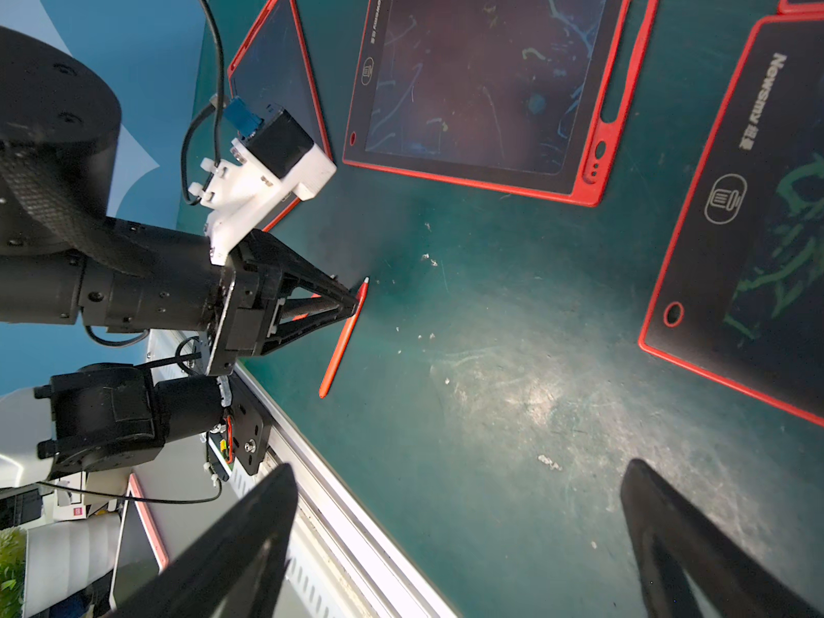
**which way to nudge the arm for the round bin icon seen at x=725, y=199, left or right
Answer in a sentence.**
Pretty sure it's right.

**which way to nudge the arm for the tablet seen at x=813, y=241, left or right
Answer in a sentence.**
Pretty sure it's right.

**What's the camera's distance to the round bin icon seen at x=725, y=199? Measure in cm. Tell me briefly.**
Approximately 15.6 cm.

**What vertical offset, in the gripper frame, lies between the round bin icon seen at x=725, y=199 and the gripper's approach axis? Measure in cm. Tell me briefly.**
5.3 cm up.

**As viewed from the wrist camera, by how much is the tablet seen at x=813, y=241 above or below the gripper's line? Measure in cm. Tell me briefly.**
Around 4.2 cm up, I think.

